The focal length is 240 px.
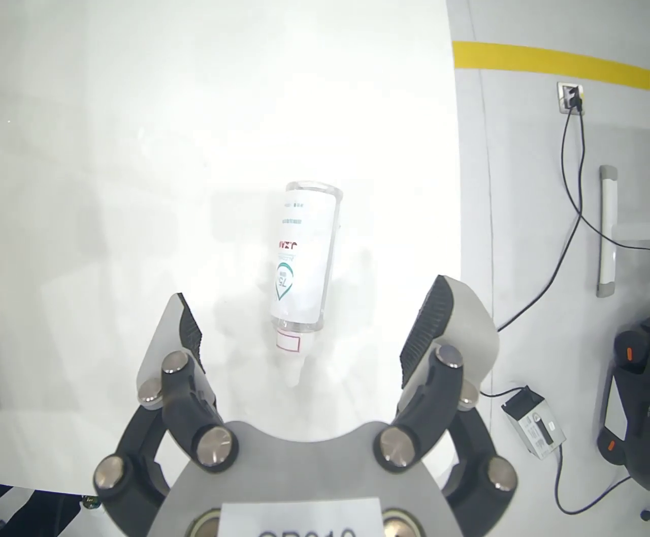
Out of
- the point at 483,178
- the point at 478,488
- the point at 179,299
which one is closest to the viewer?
the point at 478,488

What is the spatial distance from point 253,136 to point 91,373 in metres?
0.233

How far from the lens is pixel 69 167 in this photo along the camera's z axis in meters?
0.181

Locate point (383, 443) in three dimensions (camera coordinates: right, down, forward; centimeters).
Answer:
(1.5, 4.1, 5.7)

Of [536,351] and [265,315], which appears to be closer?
[265,315]

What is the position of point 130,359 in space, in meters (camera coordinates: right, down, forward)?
(-0.153, 0.074, 0.197)

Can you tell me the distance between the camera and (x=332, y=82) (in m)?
0.183

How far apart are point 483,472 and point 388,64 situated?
0.809 feet

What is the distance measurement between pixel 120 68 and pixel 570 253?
1.246m

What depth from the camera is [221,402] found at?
0.664 ft

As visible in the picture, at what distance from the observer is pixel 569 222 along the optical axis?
2.764 feet

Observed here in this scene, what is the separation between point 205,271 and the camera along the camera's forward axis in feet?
0.631

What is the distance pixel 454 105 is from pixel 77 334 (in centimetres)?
35.9

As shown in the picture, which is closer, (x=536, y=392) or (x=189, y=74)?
(x=189, y=74)

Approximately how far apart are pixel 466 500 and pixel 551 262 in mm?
1120

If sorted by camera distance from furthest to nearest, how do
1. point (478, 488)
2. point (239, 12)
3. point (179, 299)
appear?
point (239, 12) → point (179, 299) → point (478, 488)

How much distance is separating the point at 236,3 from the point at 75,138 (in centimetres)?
16.4

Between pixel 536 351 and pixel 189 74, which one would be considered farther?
pixel 536 351

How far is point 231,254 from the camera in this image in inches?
7.55

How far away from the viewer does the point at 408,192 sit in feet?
0.632

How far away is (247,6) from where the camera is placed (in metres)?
0.176

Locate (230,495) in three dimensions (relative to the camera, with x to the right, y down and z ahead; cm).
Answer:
(-1.9, 4.8, 5.1)

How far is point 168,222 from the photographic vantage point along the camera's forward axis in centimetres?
18.8
